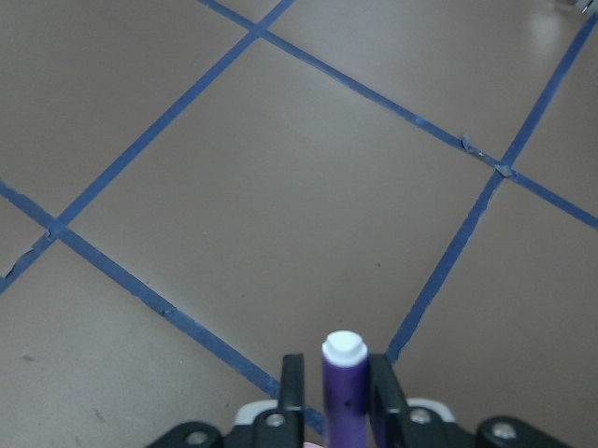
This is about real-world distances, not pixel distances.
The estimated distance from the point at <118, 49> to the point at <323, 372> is 34.8 cm.
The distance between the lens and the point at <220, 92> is 36.4 cm.
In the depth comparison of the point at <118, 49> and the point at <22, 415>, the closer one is the point at <22, 415>.
